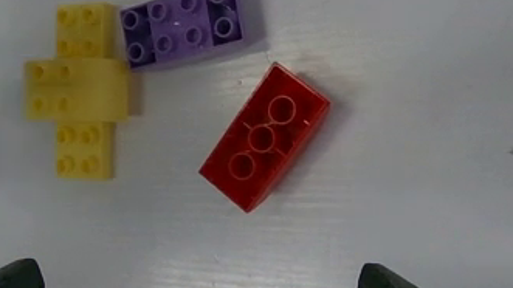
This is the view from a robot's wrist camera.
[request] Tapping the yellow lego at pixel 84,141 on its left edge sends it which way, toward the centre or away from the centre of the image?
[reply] toward the centre
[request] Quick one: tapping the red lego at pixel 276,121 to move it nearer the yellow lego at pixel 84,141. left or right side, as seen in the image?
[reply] right
